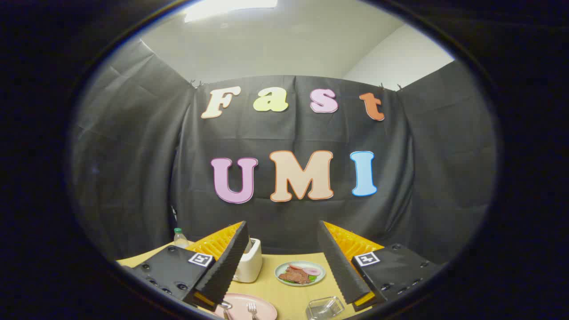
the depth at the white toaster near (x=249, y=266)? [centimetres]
approx. 35.8 cm
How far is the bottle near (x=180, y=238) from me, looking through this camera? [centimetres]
approx. 36.9 cm
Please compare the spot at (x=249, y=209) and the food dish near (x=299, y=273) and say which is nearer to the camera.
the food dish near (x=299, y=273)
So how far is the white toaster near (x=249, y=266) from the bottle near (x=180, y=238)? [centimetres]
approx. 29.0 cm
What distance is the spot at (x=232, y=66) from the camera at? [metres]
approx. 1.453 m
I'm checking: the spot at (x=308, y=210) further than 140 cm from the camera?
no
